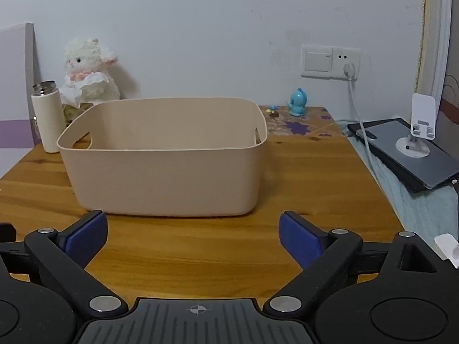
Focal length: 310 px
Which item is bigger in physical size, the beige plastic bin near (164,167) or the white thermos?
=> The beige plastic bin
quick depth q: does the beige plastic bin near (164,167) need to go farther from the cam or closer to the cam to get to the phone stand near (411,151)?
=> Farther
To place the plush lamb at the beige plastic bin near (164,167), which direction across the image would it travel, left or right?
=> Right
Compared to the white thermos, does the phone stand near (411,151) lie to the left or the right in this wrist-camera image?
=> Right
